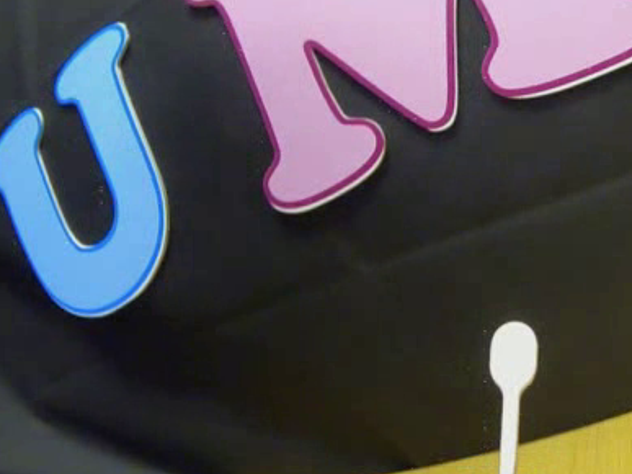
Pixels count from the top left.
### What's the straight distance from the surface at (289, 360) over to the surface at (605, 445), in centimetres? Just the number.
30.5

### What's the straight distance from the surface at (201, 76) over to the surface at (100, 430), in centimetres? Just the number.
54.2

### What's the straight distance from the surface at (436, 239) over to the surface at (494, 393), in centimetres? Just the number.
16.8

### So how far away from us is the surface at (100, 430) in this picture, in centimetres? Just the number.
66.1

### which is deeper the surface at (605, 445) or the surface at (494, 393)
surface at (494, 393)

### Is distance camera to the surface at (289, 360) smaller than 110 centimeters? Reply YES or NO.
YES

### How far away does the surface at (436, 239) sit from the point where this was shot, in centimetres? Just the number.
41.5

### depth from camera for the surface at (188, 66)
[centimetres] Just the number.
47.0

